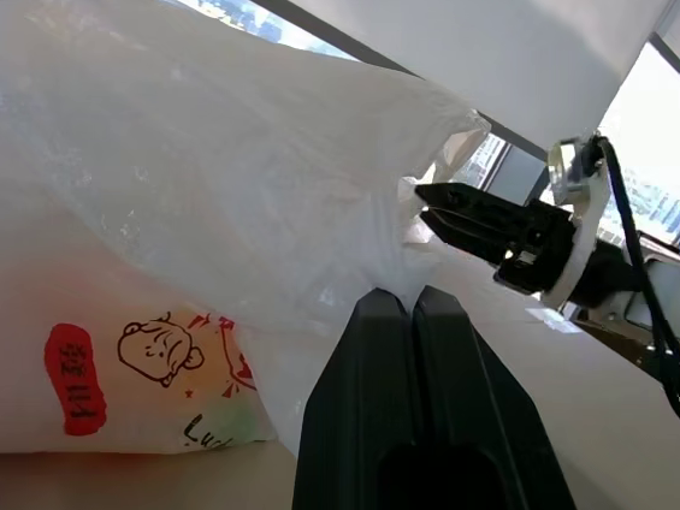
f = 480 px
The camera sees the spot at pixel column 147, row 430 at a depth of 0.18 m.
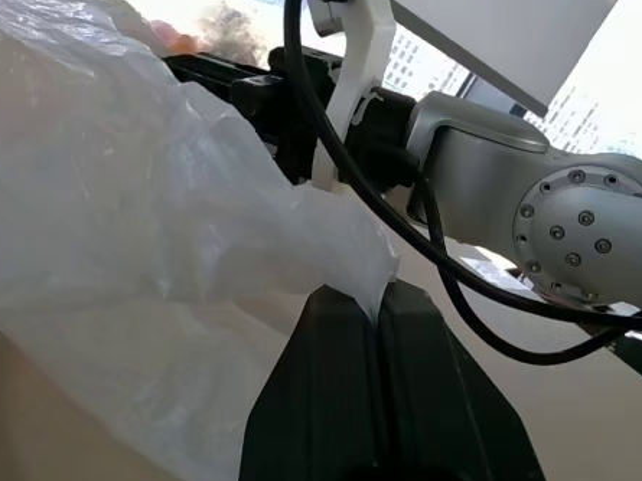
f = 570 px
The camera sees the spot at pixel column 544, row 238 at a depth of 0.25 m.
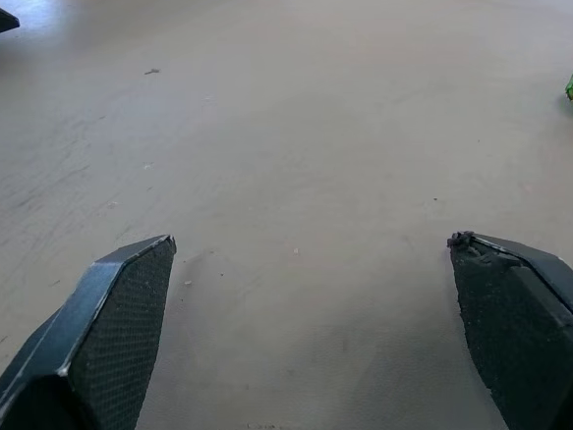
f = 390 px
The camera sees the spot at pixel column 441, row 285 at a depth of 0.11 m.
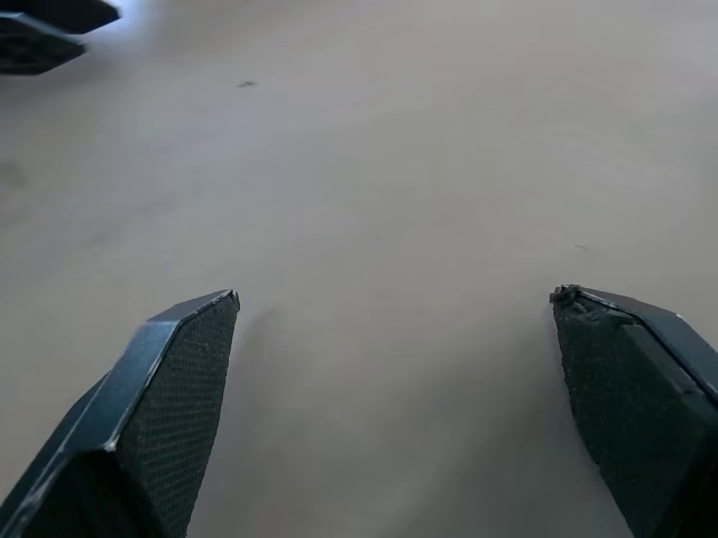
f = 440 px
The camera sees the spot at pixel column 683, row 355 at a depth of 0.06 m.
